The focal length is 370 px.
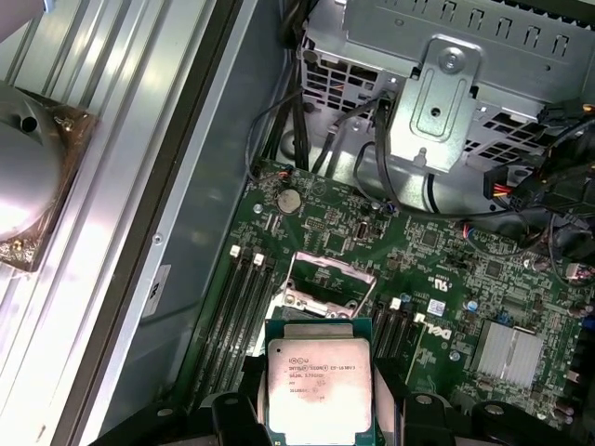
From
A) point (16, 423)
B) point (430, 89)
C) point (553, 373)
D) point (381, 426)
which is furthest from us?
point (16, 423)

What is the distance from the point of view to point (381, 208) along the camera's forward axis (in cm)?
31.4

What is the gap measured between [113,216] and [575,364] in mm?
420

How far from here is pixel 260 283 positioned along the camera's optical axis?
1.018 feet

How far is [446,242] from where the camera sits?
31.0 cm

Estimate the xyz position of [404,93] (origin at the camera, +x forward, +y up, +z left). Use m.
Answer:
(0.238, 0.088, -0.070)

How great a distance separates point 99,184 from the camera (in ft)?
1.12

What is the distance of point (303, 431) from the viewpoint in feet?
0.48

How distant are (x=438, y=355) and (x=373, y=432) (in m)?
0.18

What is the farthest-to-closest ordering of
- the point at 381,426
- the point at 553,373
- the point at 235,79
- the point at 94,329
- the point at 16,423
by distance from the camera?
the point at 16,423
the point at 553,373
the point at 235,79
the point at 94,329
the point at 381,426

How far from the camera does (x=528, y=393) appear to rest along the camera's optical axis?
0.975ft

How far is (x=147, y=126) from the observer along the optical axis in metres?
0.34

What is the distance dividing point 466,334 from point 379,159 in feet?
0.55

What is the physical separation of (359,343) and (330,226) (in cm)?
17.3

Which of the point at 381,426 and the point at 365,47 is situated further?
the point at 365,47

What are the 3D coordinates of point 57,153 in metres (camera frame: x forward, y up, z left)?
(0.330, 0.067, 0.218)

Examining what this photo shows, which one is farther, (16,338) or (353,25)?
(16,338)

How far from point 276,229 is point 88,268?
0.591ft

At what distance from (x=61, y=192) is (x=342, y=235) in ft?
0.86

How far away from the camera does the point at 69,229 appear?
340mm

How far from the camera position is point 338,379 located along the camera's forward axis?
0.15 meters

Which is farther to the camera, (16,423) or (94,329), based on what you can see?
(16,423)

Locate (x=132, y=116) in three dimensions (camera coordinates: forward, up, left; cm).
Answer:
(34.7, 10.6, 15.7)
